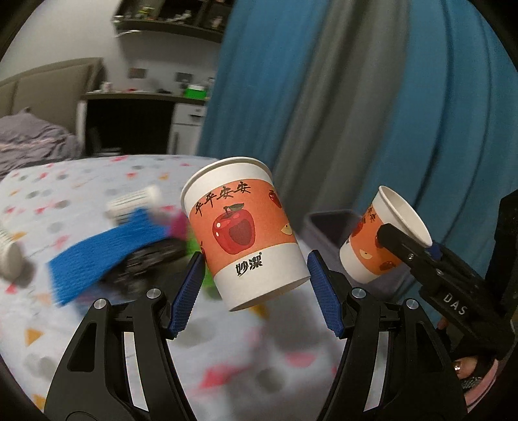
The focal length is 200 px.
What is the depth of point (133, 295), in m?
0.16
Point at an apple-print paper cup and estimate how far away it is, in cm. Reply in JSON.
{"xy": [230, 203], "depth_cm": 10.6}
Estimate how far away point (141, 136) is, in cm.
124.4
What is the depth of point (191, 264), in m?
0.10
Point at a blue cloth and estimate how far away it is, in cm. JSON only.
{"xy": [101, 247], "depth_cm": 17.0}
